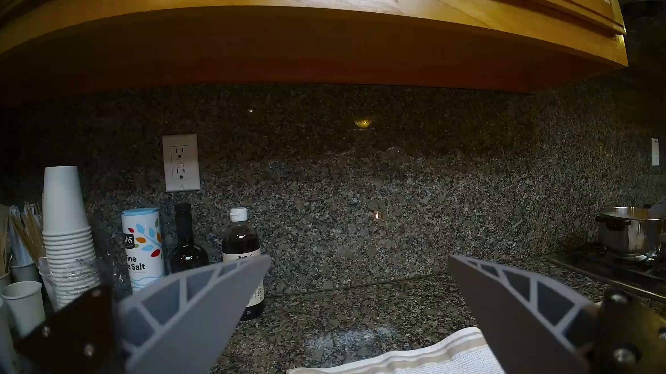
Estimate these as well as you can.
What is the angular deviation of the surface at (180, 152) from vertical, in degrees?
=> 2
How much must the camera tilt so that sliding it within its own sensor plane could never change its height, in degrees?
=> 86
